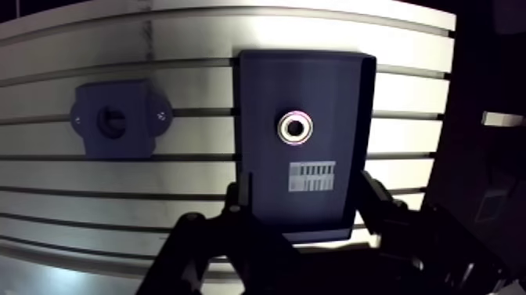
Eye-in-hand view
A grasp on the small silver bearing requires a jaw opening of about 3.5cm.
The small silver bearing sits 29.7cm from the camera.
